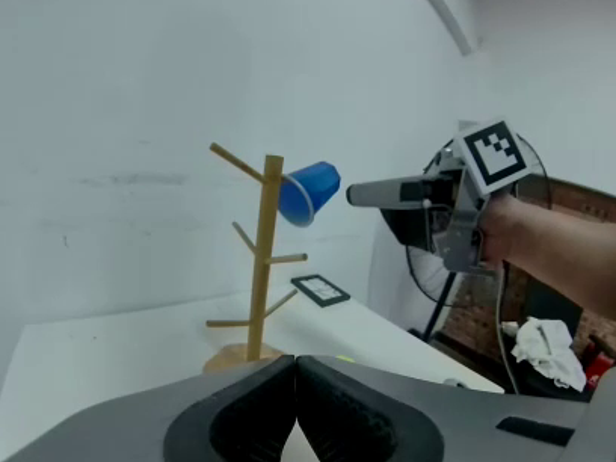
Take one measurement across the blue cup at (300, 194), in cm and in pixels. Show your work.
Actual size ≈ 8.8 cm
Edge pixels: (284, 216), (325, 163)
Size in the image = √((325 - 284)² + (216 - 163)²) = 67 px
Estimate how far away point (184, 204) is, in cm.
45.6
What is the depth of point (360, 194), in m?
0.235
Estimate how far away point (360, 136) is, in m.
0.688
